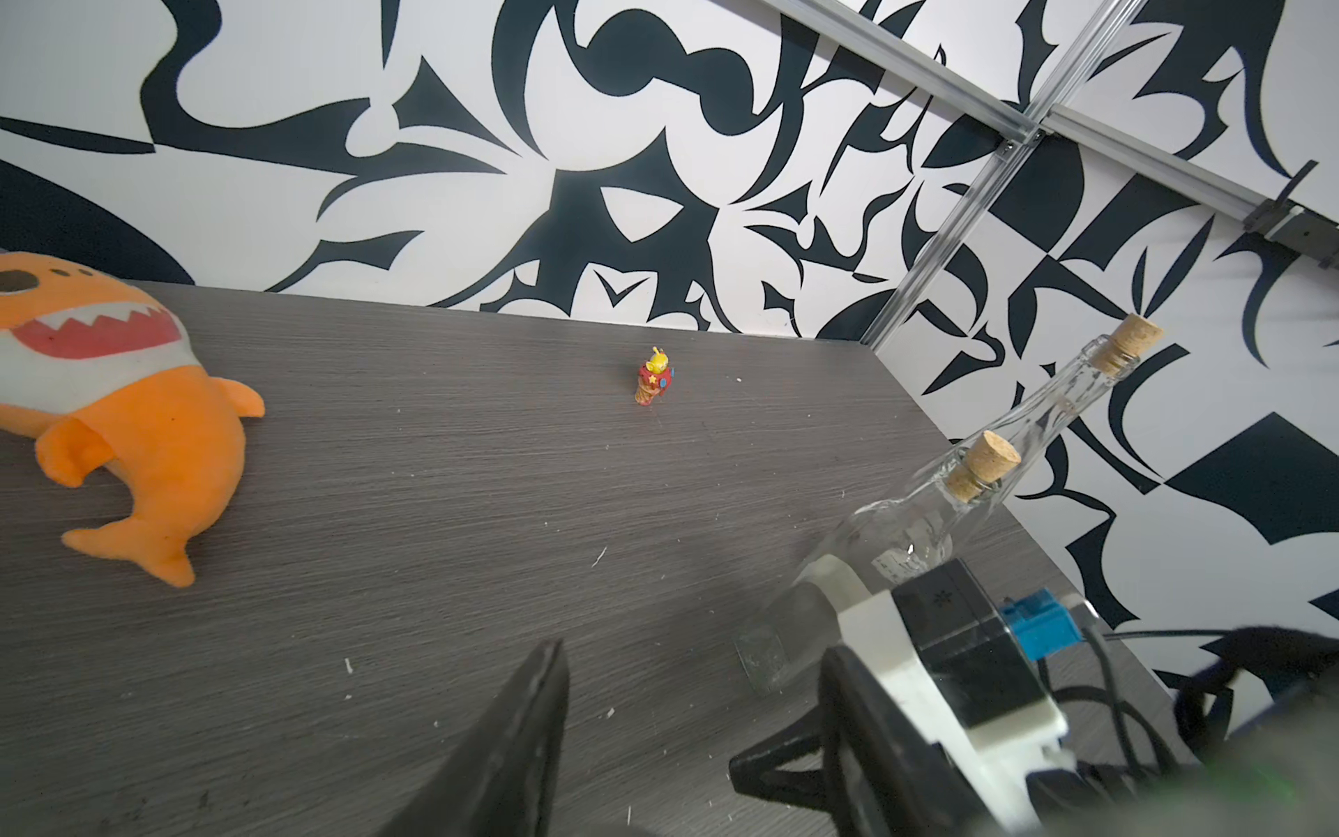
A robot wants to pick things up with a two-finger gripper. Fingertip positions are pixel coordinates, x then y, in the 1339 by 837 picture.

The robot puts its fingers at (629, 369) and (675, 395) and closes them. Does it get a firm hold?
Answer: Yes

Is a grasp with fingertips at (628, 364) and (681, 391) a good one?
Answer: Yes

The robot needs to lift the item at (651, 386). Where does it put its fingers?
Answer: [[627, 384], [679, 376]]

